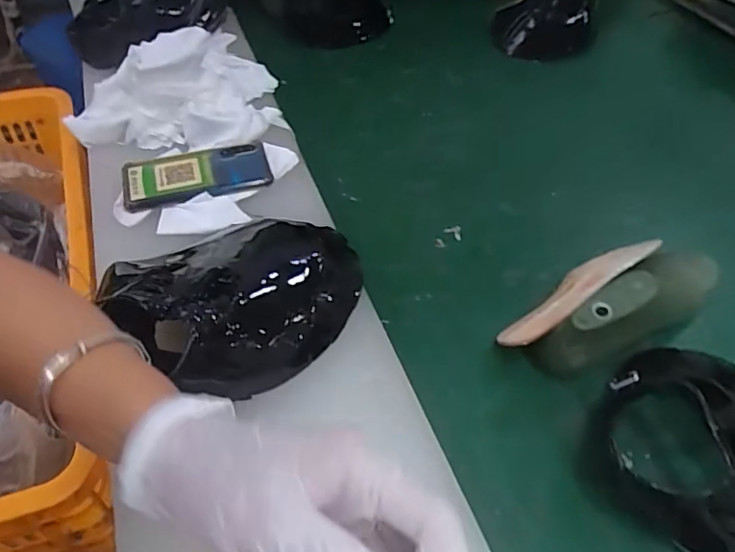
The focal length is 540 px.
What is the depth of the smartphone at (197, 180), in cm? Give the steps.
Edges: (122, 189), (267, 161)
True size across the line of sight ~ 16.4 cm
Apparent size = sqrt((267 - 122)**2 + (189 - 161)**2) = 148 px
Depth = focal length * true size / apparent size = 540 * 16.4 / 148 = 59.8 cm
